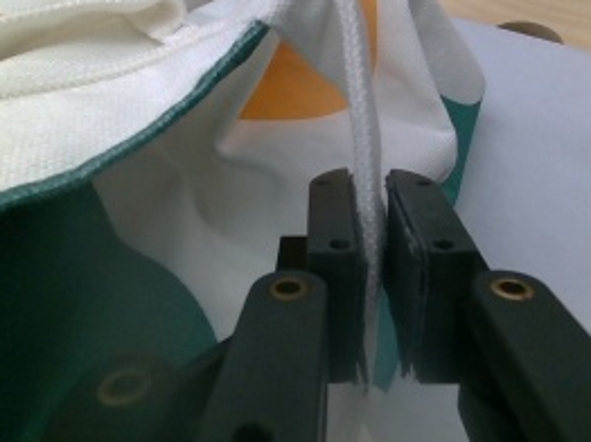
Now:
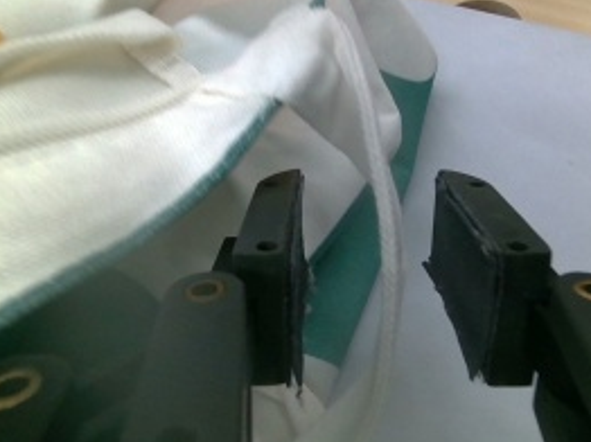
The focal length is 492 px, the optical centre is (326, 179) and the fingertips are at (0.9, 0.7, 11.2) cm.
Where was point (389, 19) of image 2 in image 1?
[443, 40]
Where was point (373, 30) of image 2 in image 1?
[431, 51]
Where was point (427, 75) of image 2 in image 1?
[476, 98]
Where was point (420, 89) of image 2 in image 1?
[469, 111]
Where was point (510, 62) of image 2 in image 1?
[555, 87]
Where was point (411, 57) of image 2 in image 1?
[462, 79]
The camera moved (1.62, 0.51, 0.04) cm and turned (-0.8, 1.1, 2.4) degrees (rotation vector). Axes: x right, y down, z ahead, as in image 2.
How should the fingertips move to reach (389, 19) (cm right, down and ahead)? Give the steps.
Same point in image 1: (443, 40)
Lens distortion: small
With the camera's turn undone = (443, 40) rotated by (0.8, -1.1, -2.4) degrees = (427, 29)
Shift in x = 427 - 389 = 38 px
Pixels from centre = 427 - 326 = 101 px
Depth = (focal length · move right - pixels from centre · move ahead) / shift = (492 · 1.62 - 101 · 0.04) / 38 = (797.04 - 4.04) / 38 = 793 / 38 = 20.9 cm
Right of the camera = (x - centre x) · depth / focal length = (389 - 326) · 20.9 / 492 = 2.7 cm
Down from the camera = (y - centre y) · depth / focal length = (19 - 179) · 20.9 / 492 = -6.8 cm
Offset = (right, down, depth) - fingertips = (2.7, -6.8, 20.9) - (0.9, 0.7, 11.2) = (1.8, -7.5, 9.7) cm
Between the fingers? no
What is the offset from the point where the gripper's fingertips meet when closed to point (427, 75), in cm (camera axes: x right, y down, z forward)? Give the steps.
Same point in image 1: (476, 98)
Lens distortion: small
With the camera's turn undone = (476, 98) rotated by (0.8, -1.1, -2.4) degrees = (462, 85)
Shift in x = 462 - 427 = 35 px
Pixels from centre = 462 - 326 = 136 px
Depth = (focal length · move right - pixels from centre · move ahead) / shift = (492 · 1.62 - 136 · 0.04) / 35 = (797.04 - 5.44) / 35 = 791.6 / 35 = 22.6 cm
Right of the camera = (x - centre x) · depth / focal length = (427 - 326) · 22.6 / 492 = 4.6 cm
Down from the camera = (y - centre y) · depth / focal length = (75 - 179) · 22.6 / 492 = -4.8 cm
Offset = (right, down, depth) - fingertips = (4.6, -4.8, 22.6) - (0.9, 0.7, 11.2) = (3.7, -5.5, 11.4) cm
Between the fingers? no
